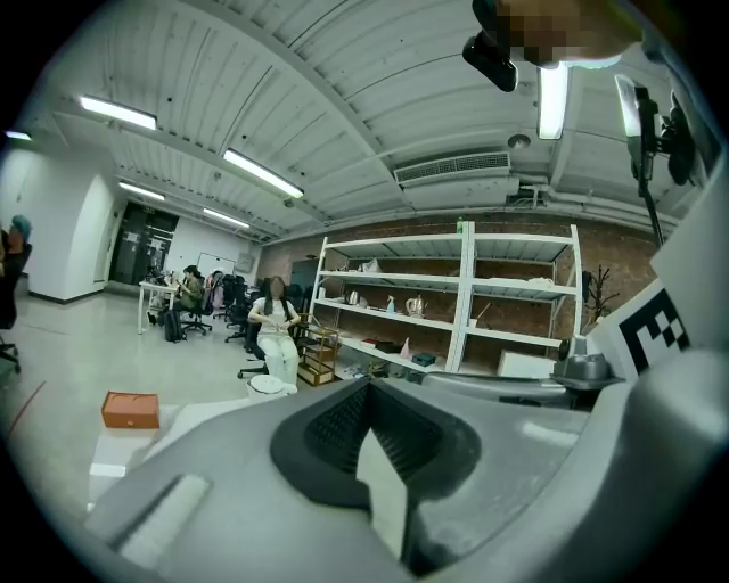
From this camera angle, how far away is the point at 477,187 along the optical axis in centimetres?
149.9

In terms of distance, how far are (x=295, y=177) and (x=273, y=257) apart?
3.040 m

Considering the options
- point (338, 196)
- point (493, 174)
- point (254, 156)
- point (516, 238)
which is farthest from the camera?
point (338, 196)

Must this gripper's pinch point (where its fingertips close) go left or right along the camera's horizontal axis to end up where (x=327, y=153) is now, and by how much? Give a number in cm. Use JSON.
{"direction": "left", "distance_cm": 50.9}

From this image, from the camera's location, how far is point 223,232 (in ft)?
13.549

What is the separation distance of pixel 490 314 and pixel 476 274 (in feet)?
1.580

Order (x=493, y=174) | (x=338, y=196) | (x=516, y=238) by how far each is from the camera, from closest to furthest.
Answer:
(x=516, y=238), (x=493, y=174), (x=338, y=196)

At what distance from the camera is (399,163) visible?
1.797 m

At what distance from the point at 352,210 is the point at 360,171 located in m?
1.113

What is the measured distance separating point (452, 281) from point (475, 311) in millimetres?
679

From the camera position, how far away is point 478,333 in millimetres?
1265

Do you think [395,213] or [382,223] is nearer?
[395,213]

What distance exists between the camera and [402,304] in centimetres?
230.1

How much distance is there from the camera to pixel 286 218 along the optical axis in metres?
3.866

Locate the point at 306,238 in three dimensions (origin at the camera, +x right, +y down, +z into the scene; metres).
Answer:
(-1.456, -1.341, 3.903)

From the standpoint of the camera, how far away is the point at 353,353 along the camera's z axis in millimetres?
2613

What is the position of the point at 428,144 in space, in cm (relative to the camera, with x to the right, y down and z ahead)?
(64.5, -158.6, 141.4)

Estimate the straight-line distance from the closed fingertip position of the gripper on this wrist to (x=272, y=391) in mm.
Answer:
631

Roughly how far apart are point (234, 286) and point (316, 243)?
2000mm

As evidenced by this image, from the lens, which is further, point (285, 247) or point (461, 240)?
point (285, 247)

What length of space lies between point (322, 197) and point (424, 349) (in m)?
2.988

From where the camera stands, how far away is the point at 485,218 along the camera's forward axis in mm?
1818

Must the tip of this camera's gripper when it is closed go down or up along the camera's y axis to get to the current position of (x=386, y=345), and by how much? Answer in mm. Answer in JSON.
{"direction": "down", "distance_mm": 489}

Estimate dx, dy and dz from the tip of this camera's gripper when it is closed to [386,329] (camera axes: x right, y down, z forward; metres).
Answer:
(0.263, 0.450, 2.282)

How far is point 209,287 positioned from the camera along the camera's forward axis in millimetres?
2339

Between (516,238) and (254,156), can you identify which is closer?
(516,238)

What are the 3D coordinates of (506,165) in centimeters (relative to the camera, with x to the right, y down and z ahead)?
(131.5, -122.2, 113.3)
